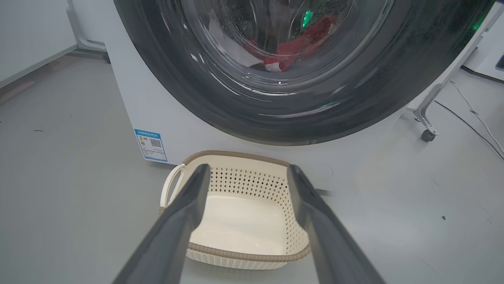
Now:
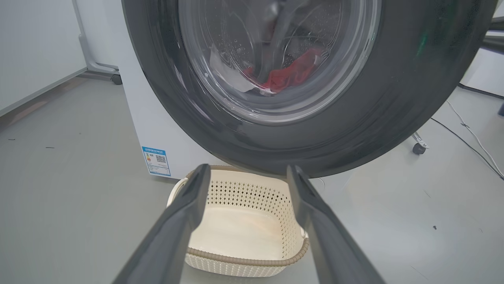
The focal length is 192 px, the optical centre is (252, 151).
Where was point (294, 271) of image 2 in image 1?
[298, 262]
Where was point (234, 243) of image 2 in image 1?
[235, 233]
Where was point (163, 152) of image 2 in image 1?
[158, 135]
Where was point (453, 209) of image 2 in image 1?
[461, 199]
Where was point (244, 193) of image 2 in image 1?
[246, 180]
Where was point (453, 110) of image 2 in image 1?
[462, 96]
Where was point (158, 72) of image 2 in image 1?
[147, 41]
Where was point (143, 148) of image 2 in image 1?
[136, 131]
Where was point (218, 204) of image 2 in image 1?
[218, 192]
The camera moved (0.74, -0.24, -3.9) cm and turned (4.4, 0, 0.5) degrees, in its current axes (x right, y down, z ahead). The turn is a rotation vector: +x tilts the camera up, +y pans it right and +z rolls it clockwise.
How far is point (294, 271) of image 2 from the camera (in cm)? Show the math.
Same point in image 1: (298, 262)
Lens distortion: small
Corrected for the turn = (298, 262) rotated by (-4.4, 0, -0.5) degrees = (301, 282)
Parallax in y = 282 - 271 = 11 px
Pixels from centre = 282 - 151 = 131 px
Depth = (focal length × move down - pixels from centre × move ahead) / parallax = (192 × (-0.24) - 131 × (-3.9)) / 11 = (-46.08 - (-510.9)) / 11 = 464.82 / 11 = 42.3 cm
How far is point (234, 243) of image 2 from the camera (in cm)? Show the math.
Same point in image 1: (235, 233)
Lens distortion: small
Corrected for the turn = (235, 233) rotated by (-4.4, 0, -0.5) degrees = (235, 251)
Parallax in y = 251 - 243 = 8 px, too small to triangulate
Estimated depth ≈ 43.9 cm
